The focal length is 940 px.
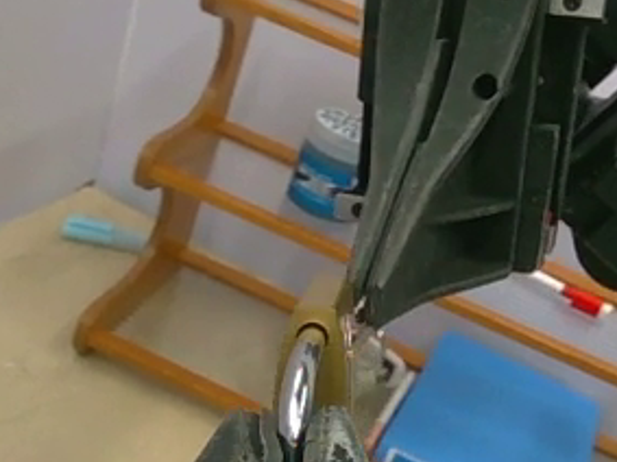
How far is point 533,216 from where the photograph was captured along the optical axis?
1.014 feet

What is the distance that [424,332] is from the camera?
2.888 feet

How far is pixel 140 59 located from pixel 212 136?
0.617ft

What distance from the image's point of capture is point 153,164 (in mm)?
711

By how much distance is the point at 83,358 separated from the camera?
749 mm

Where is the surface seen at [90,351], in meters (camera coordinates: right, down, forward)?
(-0.174, 0.098, 0.754)

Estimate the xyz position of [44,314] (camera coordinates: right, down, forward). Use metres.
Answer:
(-0.217, 0.070, 0.780)

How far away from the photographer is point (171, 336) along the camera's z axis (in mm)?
801

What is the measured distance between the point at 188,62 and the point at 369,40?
65.1cm

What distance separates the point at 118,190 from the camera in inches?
39.43

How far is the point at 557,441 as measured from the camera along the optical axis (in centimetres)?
76.9

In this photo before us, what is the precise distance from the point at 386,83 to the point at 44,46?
613 millimetres

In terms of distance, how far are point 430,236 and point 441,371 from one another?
1.817 ft

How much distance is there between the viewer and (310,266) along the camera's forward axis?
2.897 ft

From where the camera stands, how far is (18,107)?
0.841m

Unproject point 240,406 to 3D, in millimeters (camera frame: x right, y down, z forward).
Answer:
(-52, 136, 721)
